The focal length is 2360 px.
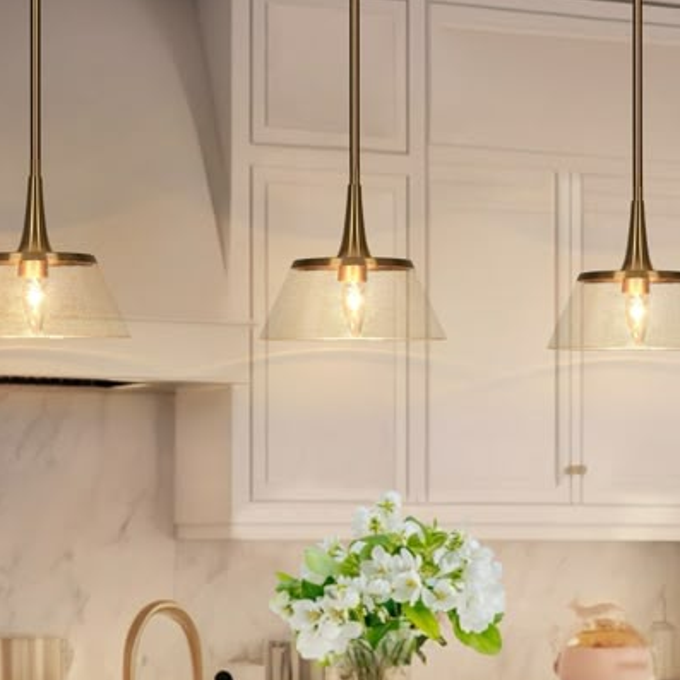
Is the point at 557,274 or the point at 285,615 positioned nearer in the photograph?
the point at 285,615

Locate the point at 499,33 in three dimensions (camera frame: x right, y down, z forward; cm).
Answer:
(42, -81, 625)

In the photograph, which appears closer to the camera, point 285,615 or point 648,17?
point 285,615

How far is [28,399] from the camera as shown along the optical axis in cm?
613

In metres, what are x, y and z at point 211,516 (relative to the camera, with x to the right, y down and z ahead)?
(-0.32, 0.45, 5.96)

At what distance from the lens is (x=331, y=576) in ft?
13.2

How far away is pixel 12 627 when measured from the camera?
602cm

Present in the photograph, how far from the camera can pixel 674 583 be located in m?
6.86

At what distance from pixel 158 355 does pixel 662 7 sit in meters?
1.81

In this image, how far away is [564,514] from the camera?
247 inches

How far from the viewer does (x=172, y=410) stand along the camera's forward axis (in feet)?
20.5

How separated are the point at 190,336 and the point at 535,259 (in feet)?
3.49

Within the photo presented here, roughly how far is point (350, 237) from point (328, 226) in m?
1.76

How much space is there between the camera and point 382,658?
4008mm

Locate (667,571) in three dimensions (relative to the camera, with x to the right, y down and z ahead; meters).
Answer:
(0.95, 0.67, 6.86)

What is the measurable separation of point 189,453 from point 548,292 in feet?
3.45

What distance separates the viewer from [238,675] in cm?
607

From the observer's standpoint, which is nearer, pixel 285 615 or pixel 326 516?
pixel 285 615

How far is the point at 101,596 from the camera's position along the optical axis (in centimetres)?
613

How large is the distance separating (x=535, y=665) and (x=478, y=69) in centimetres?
170

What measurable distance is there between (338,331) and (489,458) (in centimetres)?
202
